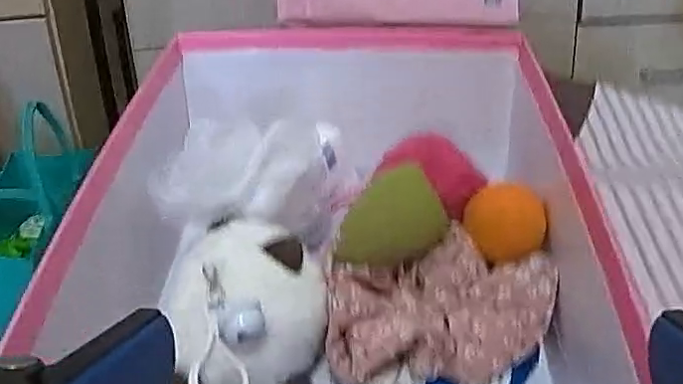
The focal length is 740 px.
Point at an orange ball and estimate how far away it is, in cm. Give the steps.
Location: (506, 222)
Edge pixels: (487, 184), (527, 257)
Size in the image = sqrt((527 - 487)**2 + (257 - 184)**2) = 83 px
Real size ~ 4.0 cm
Depth = focal length * real size / size in the image = 740 * 4.0 / 83 = 35.7 cm
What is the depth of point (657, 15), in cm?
117.1
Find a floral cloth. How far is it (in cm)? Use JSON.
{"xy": [446, 311], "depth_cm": 31.7}
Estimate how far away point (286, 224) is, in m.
0.339
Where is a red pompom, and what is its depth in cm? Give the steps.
Location: (431, 162)
Edge pixels: (392, 146), (476, 192)
Size in the image = sqrt((476 - 392)**2 + (192 - 146)**2) = 96 px
Real size ~ 4.8 cm
Depth = focal length * real size / size in the image = 740 * 4.8 / 96 = 37.0 cm
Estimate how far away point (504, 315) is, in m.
0.313
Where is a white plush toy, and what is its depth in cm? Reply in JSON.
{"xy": [253, 316], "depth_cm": 28.1}
